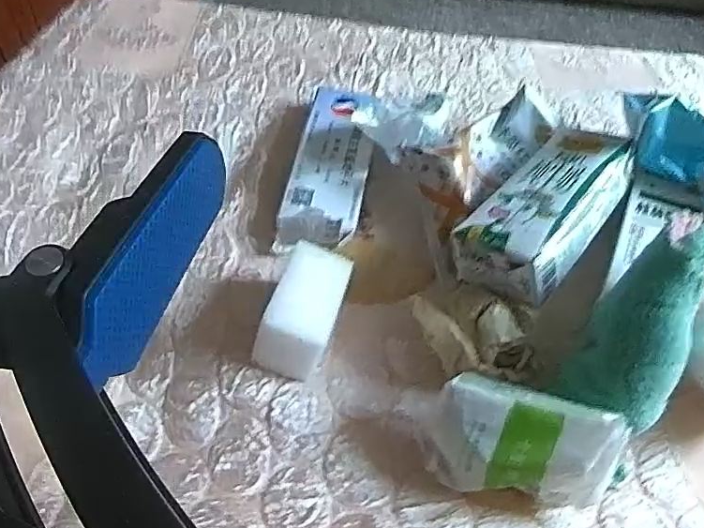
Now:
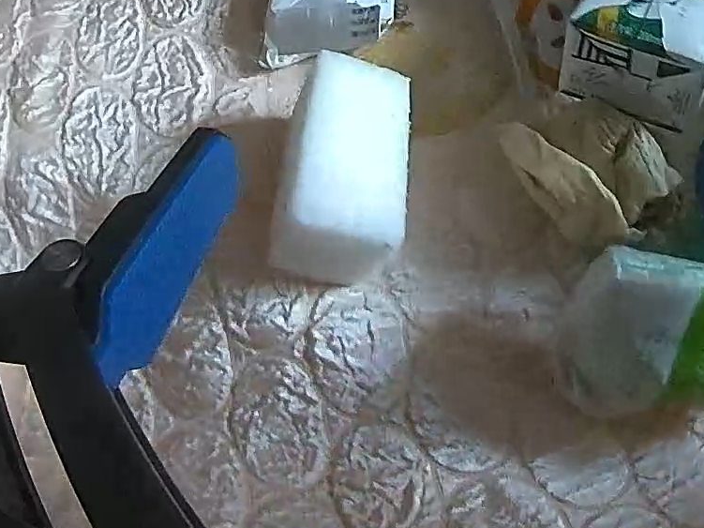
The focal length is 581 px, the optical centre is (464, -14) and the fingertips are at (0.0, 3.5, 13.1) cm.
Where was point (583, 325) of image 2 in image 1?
[435, 416]
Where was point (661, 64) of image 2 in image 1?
[508, 260]
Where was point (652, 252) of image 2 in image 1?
[492, 378]
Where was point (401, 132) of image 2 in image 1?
[340, 290]
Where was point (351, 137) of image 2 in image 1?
[308, 289]
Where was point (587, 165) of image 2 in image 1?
[456, 322]
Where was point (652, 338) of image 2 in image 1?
[476, 428]
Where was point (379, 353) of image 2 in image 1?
[313, 424]
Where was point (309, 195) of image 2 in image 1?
[278, 318]
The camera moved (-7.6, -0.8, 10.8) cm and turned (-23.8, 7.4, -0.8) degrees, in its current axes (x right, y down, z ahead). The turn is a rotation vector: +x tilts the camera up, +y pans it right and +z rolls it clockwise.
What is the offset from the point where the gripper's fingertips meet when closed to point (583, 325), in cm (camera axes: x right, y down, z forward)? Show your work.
In image 1: (435, 416)
Lens distortion: too large to triangulate
Depth: about 13.9 cm
Right of the camera: about 3.3 cm
Down from the camera: about 9.4 cm
Offset = (right, down, depth) - fingertips = (3.3, 9.4, 13.9) - (0.0, 3.5, 13.1) = (3.3, 5.9, 0.8) cm
If I closed now, would that point be between the fingertips? no
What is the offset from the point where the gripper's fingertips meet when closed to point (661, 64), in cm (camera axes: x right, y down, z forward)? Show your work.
In image 1: (508, 260)
Lens distortion: significant, but it mostly cancels in the depth
Without the rotation = (508, 260) rotated by (23.8, -7.4, 0.8) degrees = (429, 0)
Shift in x = 429 - 661 = -232 px
Pixels from centre = 429 - 464 = -35 px
Depth = (focal length * move right - pixels from centre * move ahead) / shift = (581 * (-7.6) - (-35) * 10.8) / (-232) = (-4415.6 - (-378)) / (-232) = -4037.6 / (-232) = 17.4 cm
Right of the camera: about 6.2 cm
Down from the camera: about 2.4 cm
Offset = (right, down, depth) - fingertips = (6.2, 2.4, 17.4) - (0.0, 3.5, 13.1) = (6.2, -1.1, 4.3) cm
If I closed now, would that point be between the fingertips? no
